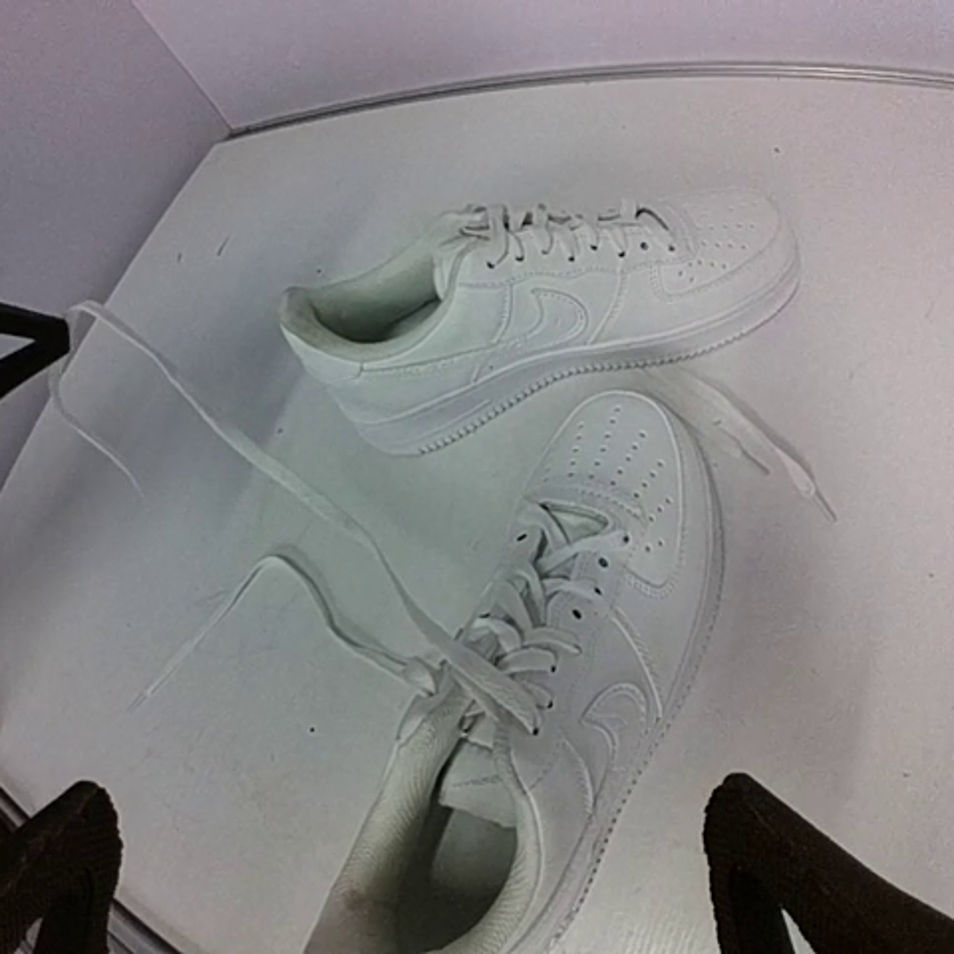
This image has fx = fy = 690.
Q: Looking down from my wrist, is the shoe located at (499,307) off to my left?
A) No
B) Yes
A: A) No
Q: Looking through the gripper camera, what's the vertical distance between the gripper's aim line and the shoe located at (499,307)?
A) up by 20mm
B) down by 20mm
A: A) up by 20mm
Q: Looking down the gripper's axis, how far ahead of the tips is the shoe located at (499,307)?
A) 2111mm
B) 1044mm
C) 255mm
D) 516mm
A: C) 255mm
